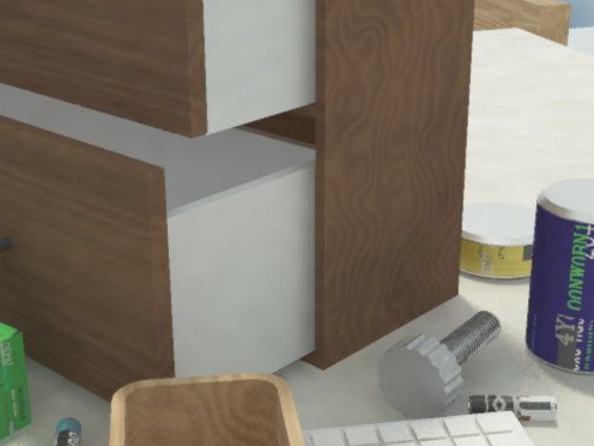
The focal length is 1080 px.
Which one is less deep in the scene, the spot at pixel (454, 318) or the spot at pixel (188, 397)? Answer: The spot at pixel (188, 397).
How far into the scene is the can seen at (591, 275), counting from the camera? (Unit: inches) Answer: 26.0 in.
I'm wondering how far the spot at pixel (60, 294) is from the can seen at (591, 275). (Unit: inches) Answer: 12.7 in.
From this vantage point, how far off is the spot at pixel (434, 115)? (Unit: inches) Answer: 28.3 in.
